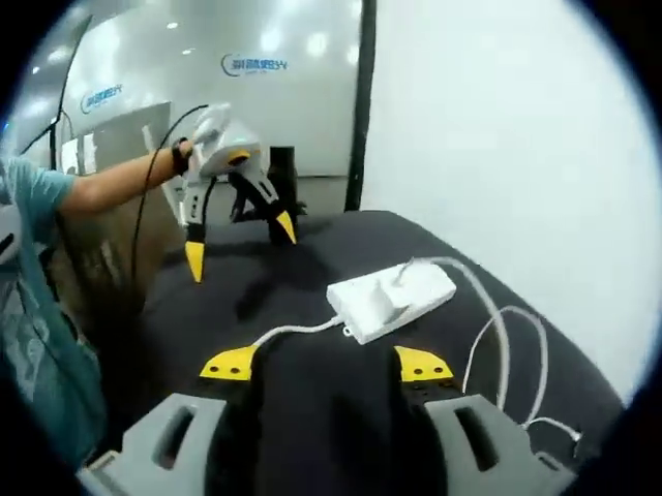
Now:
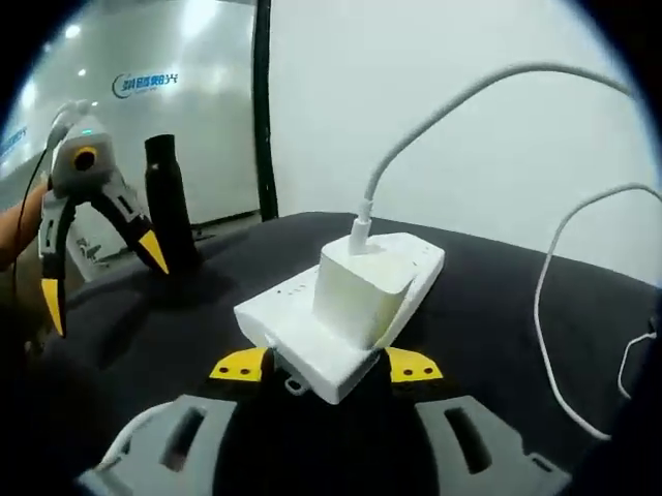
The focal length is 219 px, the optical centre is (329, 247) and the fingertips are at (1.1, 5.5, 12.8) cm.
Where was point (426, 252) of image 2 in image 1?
[441, 285]
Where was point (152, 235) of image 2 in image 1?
[286, 214]
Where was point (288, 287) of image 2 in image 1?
[359, 282]
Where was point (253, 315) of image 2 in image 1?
[337, 294]
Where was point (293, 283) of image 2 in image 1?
[362, 280]
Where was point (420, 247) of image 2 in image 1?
[440, 280]
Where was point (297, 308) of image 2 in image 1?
[360, 299]
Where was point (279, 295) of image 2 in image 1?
[353, 286]
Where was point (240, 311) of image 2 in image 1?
[330, 289]
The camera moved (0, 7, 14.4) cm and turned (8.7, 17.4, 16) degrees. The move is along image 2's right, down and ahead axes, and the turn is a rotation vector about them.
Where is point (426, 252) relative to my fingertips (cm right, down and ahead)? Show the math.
In image 1: (441, 285)
Lens distortion: too large to triangulate
Depth ≈ 21.7 cm
Right of the camera ≈ 10.3 cm
Down from the camera ≈ 0.5 cm
From the fingertips = (right, down, depth) − fingertips = (10.3, 0.5, 21.7) − (1.1, 5.5, 12.8) = (9.2, -5.0, 8.9) cm
Between the fingers? no
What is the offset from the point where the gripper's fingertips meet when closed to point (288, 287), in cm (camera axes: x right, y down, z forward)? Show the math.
In image 1: (359, 282)
Lens distortion: too large to triangulate
Depth ≈ 16.9 cm
Right of the camera ≈ -3.3 cm
Down from the camera ≈ 3.2 cm
From the fingertips = (right, down, depth) − fingertips = (-3.3, 3.2, 16.9) − (1.1, 5.5, 12.8) = (-4.4, -2.3, 4.1) cm
Between the fingers? no
